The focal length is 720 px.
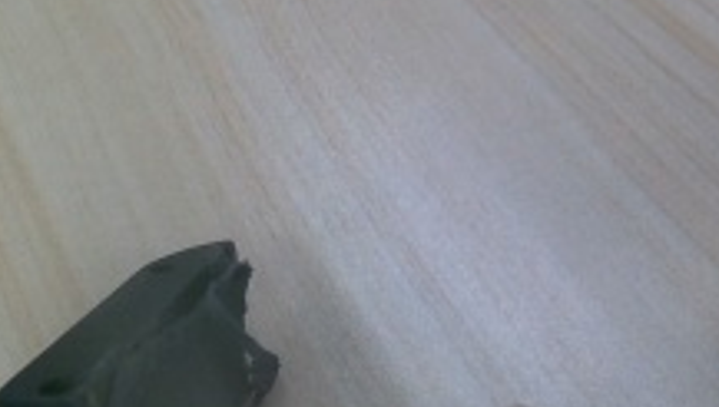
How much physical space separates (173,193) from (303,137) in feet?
0.076

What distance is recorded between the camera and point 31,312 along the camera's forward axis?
11.7 cm

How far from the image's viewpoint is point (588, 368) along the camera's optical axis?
98 millimetres

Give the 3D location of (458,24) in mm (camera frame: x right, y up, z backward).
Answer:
(19, 33, -135)

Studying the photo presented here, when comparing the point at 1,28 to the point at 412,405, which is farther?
the point at 1,28

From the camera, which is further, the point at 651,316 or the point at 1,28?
the point at 1,28

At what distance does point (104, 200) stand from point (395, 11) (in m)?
0.062

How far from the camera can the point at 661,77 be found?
0.122 metres

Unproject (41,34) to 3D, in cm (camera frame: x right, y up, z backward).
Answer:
(-6.0, 3.2, -14.8)

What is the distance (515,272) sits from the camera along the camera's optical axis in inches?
4.24

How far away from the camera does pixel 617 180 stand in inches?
4.45

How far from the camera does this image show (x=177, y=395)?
0.075 metres

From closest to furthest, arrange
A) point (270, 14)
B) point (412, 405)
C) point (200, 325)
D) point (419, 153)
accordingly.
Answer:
1. point (200, 325)
2. point (412, 405)
3. point (419, 153)
4. point (270, 14)

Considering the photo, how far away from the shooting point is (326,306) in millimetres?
110

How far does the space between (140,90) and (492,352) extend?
8.0cm

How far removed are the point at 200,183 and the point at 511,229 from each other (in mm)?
52

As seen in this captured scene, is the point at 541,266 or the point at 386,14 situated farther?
the point at 386,14

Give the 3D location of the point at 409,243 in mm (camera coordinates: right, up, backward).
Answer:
(8, -6, -113)

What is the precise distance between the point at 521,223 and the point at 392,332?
0.027 metres

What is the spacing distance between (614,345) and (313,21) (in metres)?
0.082

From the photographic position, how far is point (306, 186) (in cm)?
12.1

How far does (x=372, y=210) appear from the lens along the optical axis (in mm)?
117

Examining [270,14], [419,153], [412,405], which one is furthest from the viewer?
[270,14]
